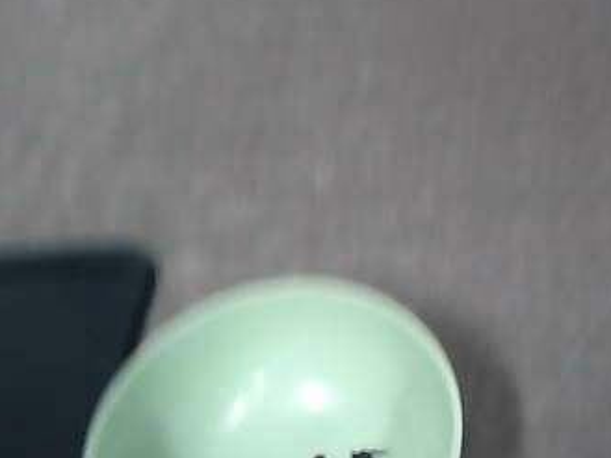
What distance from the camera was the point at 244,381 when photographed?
0.36 meters

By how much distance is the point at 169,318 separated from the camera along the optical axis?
428 millimetres

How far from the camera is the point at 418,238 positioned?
426 millimetres

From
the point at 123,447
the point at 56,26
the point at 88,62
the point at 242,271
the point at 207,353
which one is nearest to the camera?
the point at 123,447

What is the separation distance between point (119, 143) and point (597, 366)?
0.33 metres

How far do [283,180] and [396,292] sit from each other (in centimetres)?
11.2

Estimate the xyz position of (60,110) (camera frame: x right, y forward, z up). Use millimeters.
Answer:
(-167, 590, 81)

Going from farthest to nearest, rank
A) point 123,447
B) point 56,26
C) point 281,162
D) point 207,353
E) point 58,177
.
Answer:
point 56,26 > point 58,177 > point 281,162 > point 207,353 > point 123,447

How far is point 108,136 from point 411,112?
7.79 inches

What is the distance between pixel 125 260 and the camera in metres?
0.46

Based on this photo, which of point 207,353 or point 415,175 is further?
point 415,175

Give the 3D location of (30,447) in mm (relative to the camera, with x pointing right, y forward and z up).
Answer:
(-125, 384, -100)

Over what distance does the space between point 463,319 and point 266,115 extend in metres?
0.21

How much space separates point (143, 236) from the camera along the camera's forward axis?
476mm

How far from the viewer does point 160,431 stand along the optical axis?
340mm

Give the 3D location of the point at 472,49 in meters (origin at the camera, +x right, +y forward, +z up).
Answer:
(0.105, 0.530, 0.112)

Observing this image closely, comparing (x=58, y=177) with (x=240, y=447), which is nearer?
(x=240, y=447)

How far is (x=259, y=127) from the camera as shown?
0.53m

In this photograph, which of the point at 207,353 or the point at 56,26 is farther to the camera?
the point at 56,26

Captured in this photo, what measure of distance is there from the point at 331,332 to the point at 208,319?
5.1 centimetres

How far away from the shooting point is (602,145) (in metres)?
0.44

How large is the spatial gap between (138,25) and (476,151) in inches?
12.23

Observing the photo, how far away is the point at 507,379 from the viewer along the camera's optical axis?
0.36m
